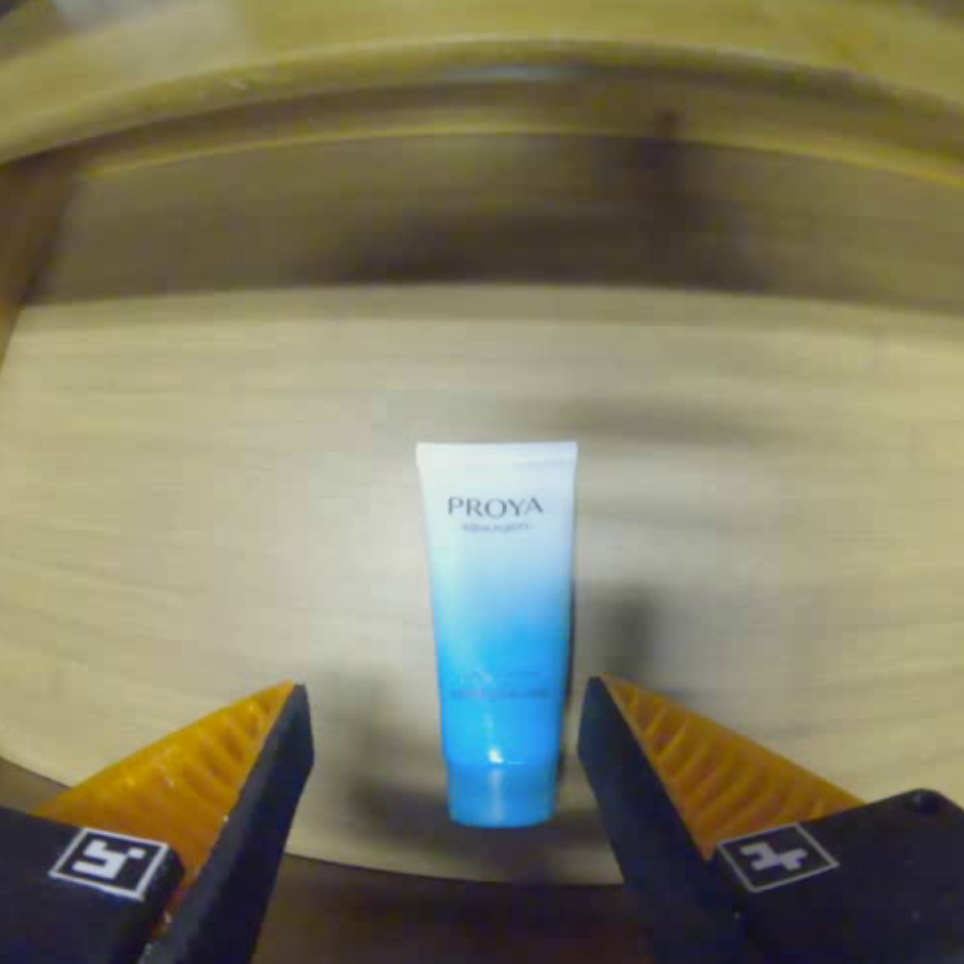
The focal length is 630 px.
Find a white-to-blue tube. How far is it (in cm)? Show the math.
Pixel: (499, 623)
Opposite edges: (433, 635), (572, 633)
Size in pixels = sqrt((572 - 433)^2 + (635 - 633)^2) = 139 px
True size ≈ 4.1 cm
Distance = focal length * true size / size in pixels = 630 * 4.1 / 139 = 18.6 cm
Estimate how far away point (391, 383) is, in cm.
21.0
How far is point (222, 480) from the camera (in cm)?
20.6
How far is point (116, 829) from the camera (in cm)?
7.3
